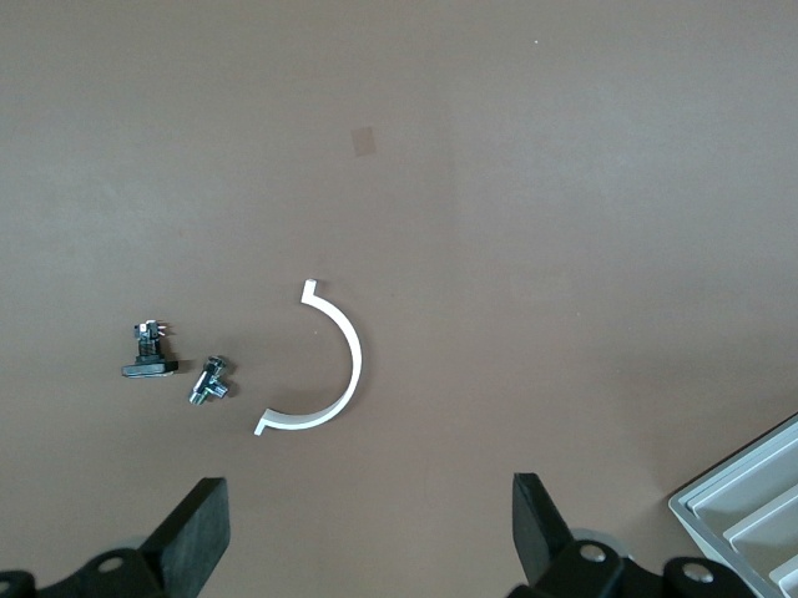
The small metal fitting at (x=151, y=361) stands 21 mm high.
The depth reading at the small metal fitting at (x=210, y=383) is 571 mm.
